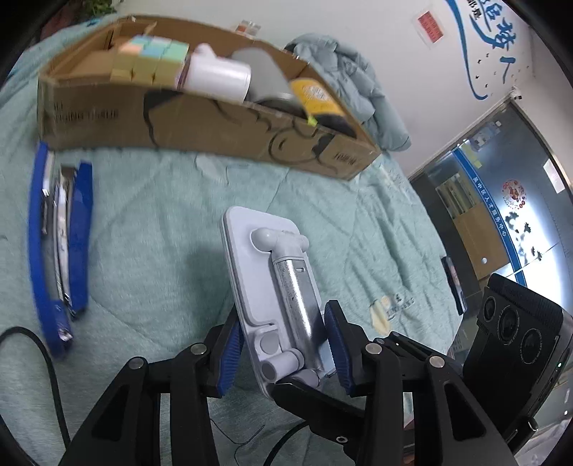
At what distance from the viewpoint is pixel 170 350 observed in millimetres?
117

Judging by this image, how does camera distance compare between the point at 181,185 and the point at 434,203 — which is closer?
the point at 181,185

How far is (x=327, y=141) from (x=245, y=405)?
0.279 meters

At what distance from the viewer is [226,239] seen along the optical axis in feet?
0.359

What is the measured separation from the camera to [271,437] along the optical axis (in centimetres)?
11.8

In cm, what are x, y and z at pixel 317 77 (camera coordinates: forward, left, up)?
(39.1, -7.0, 39.1)

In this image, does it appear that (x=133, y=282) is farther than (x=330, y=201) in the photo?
No

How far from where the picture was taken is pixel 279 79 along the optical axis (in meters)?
0.199

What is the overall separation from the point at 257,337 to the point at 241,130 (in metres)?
0.187

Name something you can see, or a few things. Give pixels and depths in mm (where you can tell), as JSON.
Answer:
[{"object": "blue stapler", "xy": [59, 229]}, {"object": "long cardboard box", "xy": [201, 118], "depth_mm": 162}, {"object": "pastel cube", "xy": [150, 61]}, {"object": "grey jacket", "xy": [358, 90], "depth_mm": 519}, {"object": "white bottle", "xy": [218, 77], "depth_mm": 139}, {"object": "white folding phone stand", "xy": [272, 272], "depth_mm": 115}]

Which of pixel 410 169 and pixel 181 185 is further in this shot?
pixel 410 169

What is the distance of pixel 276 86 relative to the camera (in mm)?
186

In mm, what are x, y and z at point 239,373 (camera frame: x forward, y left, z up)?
(133, 33, -86)

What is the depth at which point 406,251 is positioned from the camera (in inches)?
13.80

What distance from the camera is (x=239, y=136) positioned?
0.652ft

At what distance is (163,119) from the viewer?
0.146m

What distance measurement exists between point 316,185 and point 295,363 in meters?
0.242

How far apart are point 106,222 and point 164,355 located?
104mm
